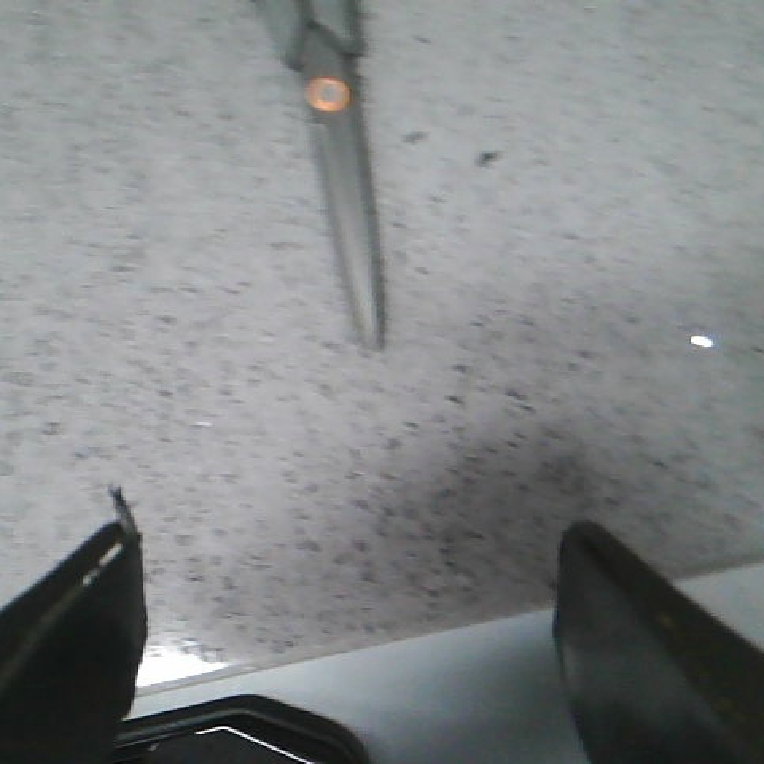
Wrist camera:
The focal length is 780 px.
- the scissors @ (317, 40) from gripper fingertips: 19.0 cm
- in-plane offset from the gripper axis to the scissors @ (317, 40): left by 1.2 cm / up by 8.0 cm
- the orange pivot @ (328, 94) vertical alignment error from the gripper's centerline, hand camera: up by 6.4 cm
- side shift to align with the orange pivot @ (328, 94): left by 0.8 cm
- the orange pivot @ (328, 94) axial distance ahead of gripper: 16.0 cm
